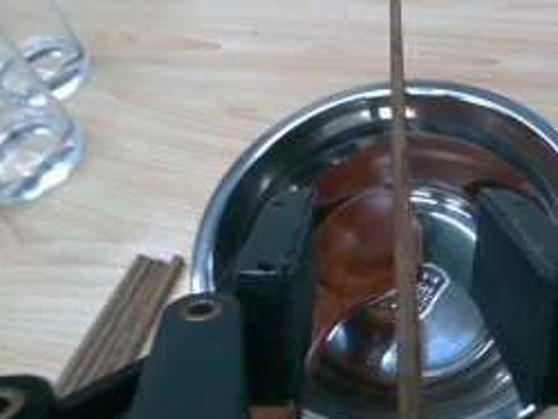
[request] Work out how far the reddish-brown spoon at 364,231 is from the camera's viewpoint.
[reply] The reddish-brown spoon at 364,231 sits about 0.187 m away.
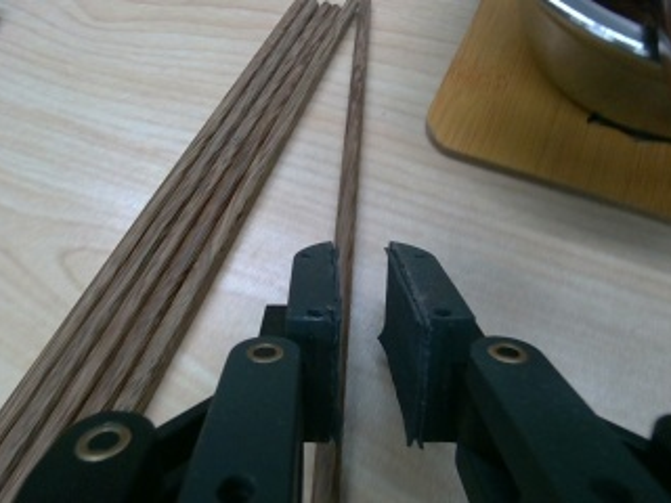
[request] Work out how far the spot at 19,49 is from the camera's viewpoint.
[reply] The spot at 19,49 sits about 0.178 m away.
